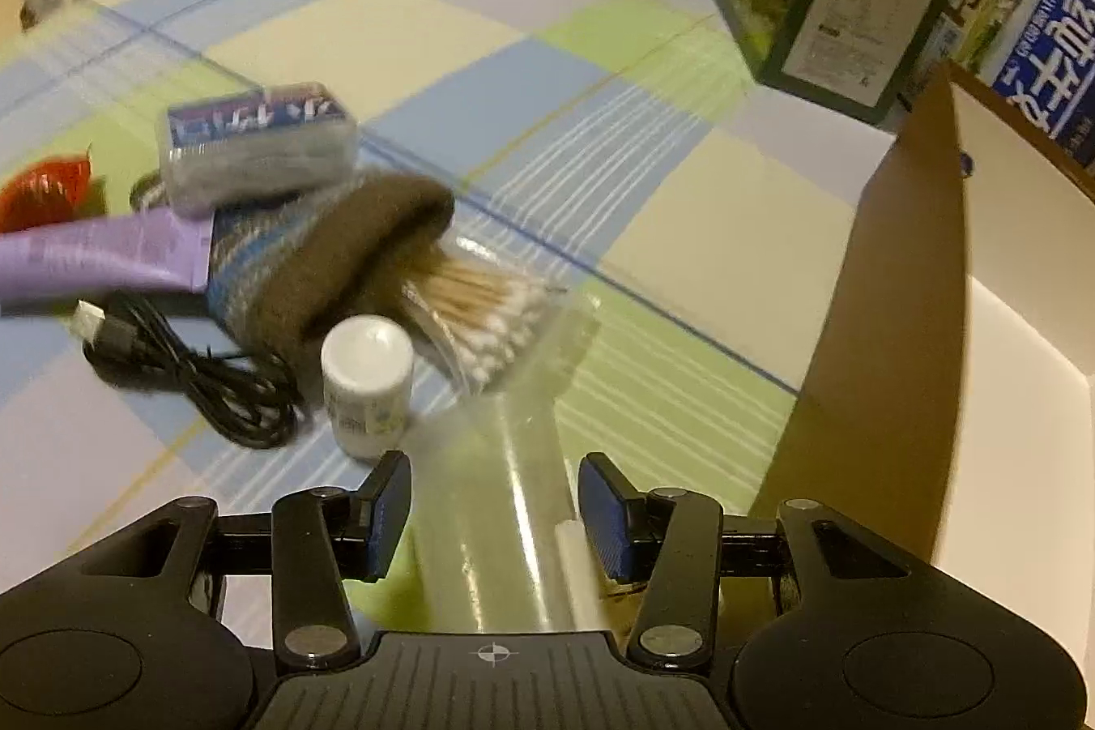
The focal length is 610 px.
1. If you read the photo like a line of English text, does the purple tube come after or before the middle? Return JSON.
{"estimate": "before"}
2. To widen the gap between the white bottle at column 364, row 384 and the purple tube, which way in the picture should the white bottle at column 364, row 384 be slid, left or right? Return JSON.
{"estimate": "right"}
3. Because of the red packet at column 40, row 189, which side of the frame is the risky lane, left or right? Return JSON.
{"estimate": "left"}
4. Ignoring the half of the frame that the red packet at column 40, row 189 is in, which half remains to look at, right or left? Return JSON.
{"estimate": "right"}
